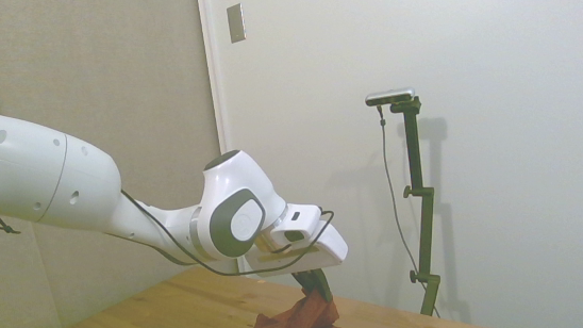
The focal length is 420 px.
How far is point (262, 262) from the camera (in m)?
0.785
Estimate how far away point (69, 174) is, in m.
0.448
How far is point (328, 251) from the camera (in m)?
0.692
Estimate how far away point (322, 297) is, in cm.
79.7
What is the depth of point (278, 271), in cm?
78.3
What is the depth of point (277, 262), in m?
0.767
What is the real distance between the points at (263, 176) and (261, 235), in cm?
9.9
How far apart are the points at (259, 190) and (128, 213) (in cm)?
20.3
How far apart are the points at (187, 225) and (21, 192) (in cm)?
25.1
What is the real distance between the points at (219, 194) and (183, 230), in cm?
8.2
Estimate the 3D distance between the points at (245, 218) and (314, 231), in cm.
13.0
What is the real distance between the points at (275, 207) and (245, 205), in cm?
8.1
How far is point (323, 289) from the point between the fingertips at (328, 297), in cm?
3.7
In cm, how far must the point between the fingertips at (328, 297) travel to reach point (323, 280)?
4.6
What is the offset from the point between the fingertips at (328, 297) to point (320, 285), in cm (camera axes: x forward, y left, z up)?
-3.4, 2.0, 2.8
